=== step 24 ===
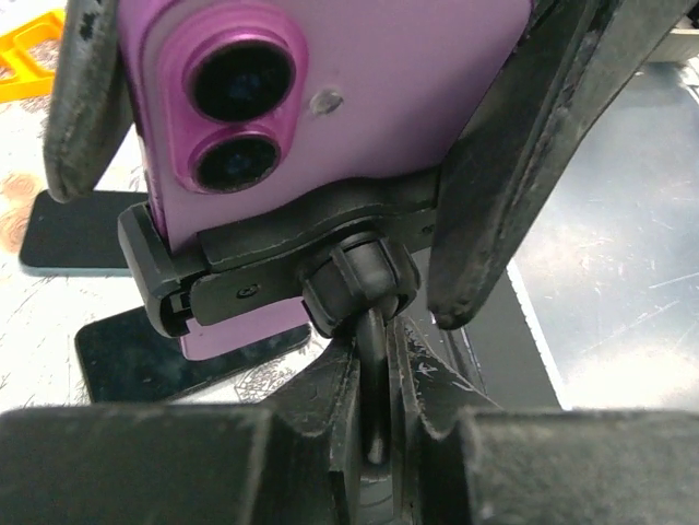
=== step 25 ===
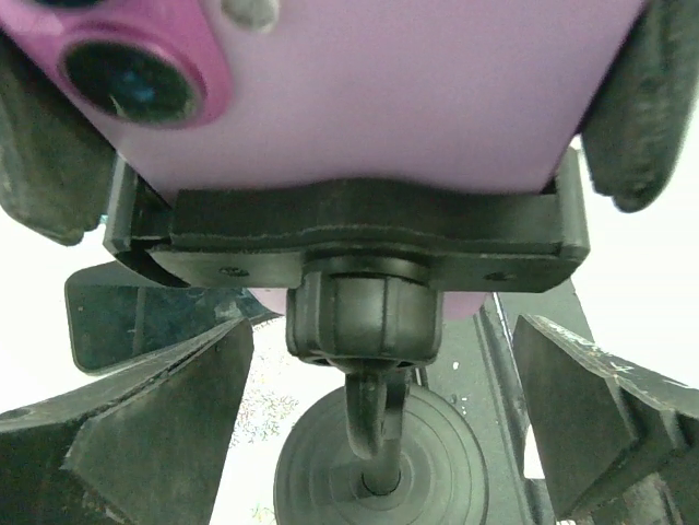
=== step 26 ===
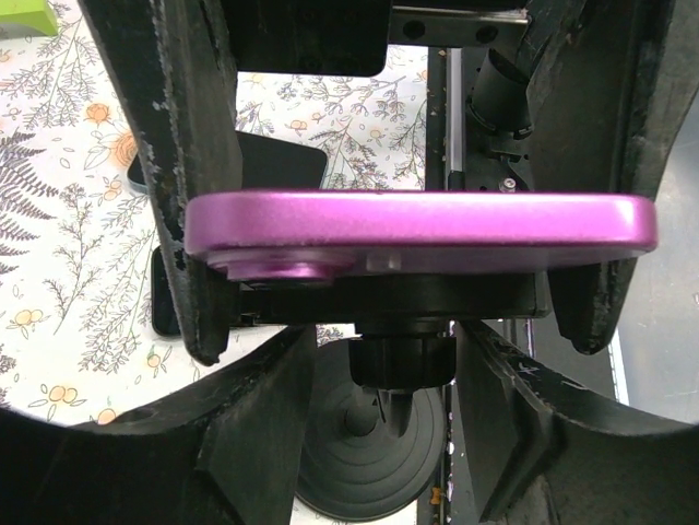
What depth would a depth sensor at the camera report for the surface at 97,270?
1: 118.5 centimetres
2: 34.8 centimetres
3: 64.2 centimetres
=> 2
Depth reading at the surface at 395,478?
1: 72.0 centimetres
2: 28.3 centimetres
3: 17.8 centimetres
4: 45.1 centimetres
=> 2
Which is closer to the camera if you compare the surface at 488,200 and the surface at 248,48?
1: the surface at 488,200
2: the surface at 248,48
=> 1
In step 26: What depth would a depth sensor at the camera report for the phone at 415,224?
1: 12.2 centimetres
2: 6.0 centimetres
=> 2
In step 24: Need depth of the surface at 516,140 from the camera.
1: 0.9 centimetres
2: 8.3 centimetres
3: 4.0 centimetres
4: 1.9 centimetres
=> 2
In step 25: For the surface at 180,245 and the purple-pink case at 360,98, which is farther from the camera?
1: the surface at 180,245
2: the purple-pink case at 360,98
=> 1
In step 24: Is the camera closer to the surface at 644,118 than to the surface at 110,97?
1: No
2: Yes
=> 1
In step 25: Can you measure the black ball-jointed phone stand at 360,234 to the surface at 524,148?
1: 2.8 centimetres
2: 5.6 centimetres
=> 1
